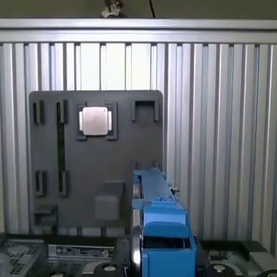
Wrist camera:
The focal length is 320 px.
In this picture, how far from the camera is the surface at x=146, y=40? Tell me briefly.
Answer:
I'd say 48.6 cm.
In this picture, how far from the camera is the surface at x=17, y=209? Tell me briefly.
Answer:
I'd say 49.8 cm.
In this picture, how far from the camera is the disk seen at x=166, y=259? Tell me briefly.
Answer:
I'd say 12.1 cm.
